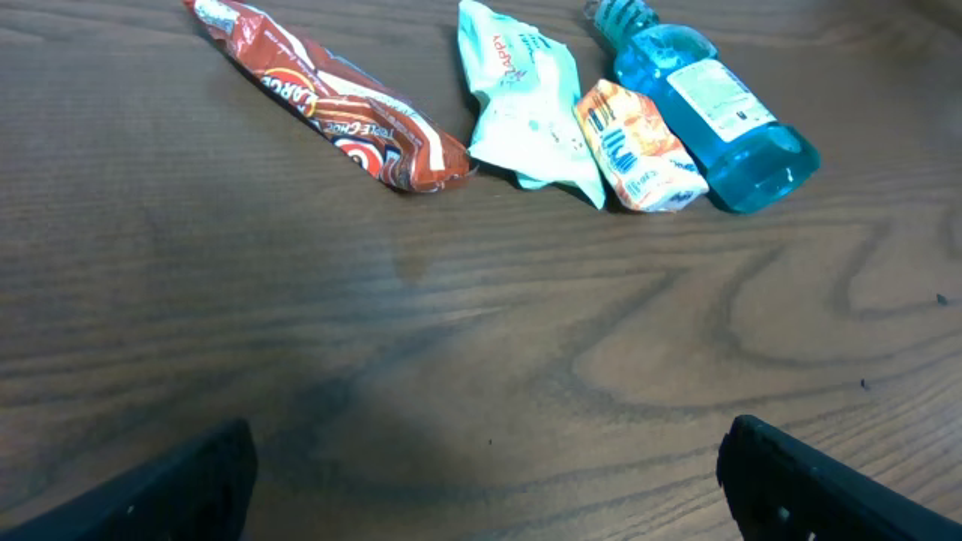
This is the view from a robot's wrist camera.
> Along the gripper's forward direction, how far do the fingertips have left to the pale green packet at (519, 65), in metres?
0.22 metres.
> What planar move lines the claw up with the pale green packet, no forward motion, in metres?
0.02 metres to the right / 0.06 metres up.
